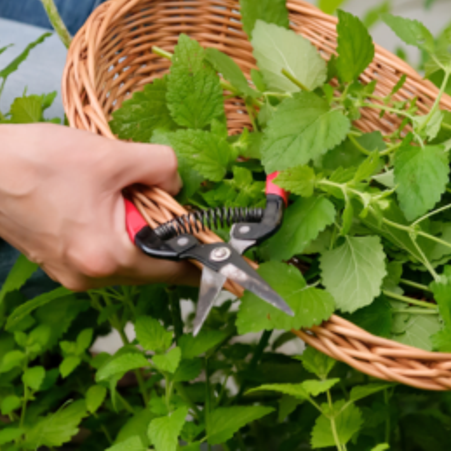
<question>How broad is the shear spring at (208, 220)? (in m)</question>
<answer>0.012</answer>
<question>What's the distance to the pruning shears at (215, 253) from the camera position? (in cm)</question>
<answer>73.7</answer>
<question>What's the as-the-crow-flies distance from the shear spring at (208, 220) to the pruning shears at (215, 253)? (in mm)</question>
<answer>38</answer>
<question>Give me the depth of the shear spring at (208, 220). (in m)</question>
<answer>0.769</answer>
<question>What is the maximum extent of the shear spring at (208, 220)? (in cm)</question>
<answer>6.9</answer>
